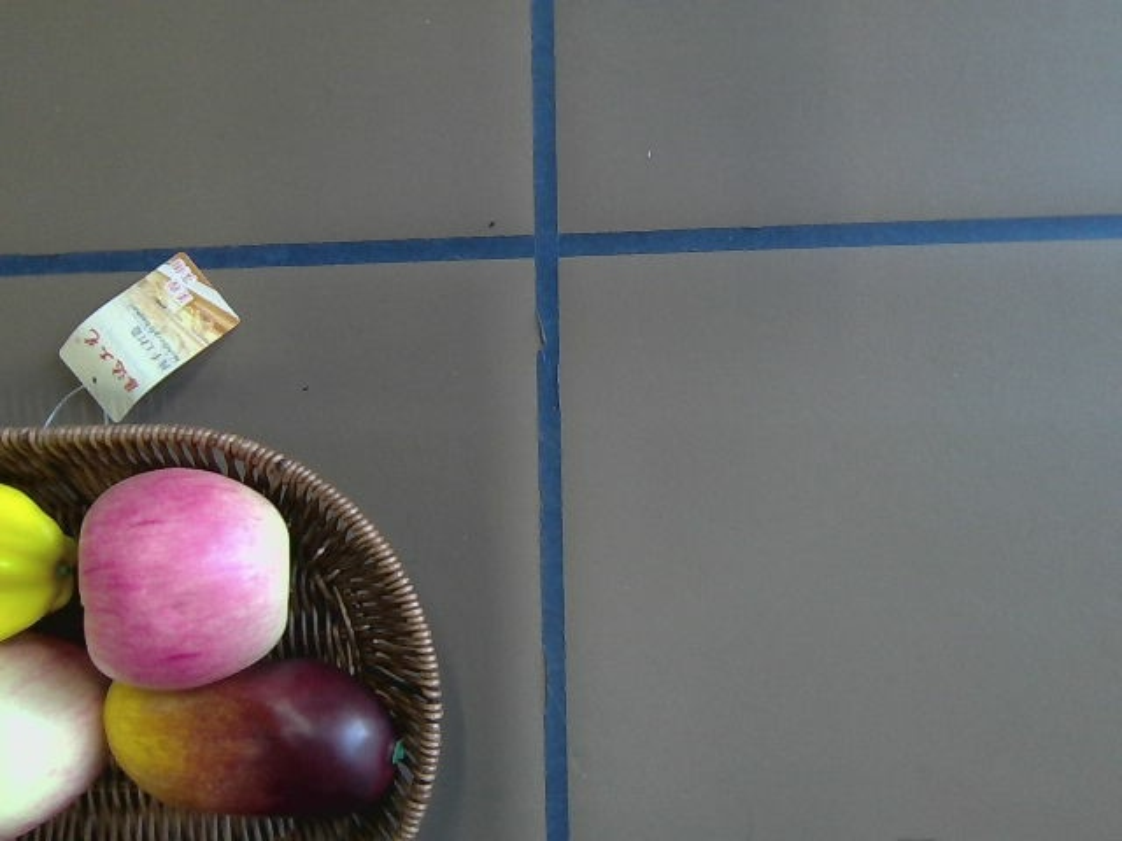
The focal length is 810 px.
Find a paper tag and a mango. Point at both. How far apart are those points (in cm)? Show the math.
Paper tag: pixel (149, 335), depth ≈ 35.7 cm
Mango: pixel (246, 734), depth ≈ 30.3 cm
Gap in the image plane ≈ 16.8 cm
Depth gap = 35.7 − 30.3 = 5.4 cm
Total distance = √(gap in the image plane² + depth gap²) = √(16.8² + 5.4²) = 17.6 cm
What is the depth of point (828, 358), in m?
0.35
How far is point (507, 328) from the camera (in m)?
0.36
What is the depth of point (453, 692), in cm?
36.2
